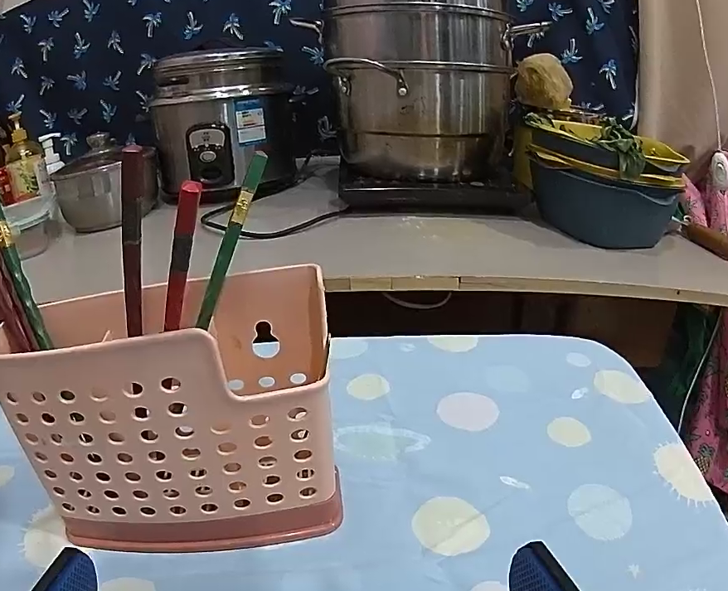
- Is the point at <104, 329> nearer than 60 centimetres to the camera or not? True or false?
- true
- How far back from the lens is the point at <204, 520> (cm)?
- Looking through the camera, the point at <204, 520> is about 26.2 centimetres away.
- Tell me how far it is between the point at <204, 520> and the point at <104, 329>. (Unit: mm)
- Going straight from the point at <204, 520> to the point at <104, 329> covers 126 millimetres.
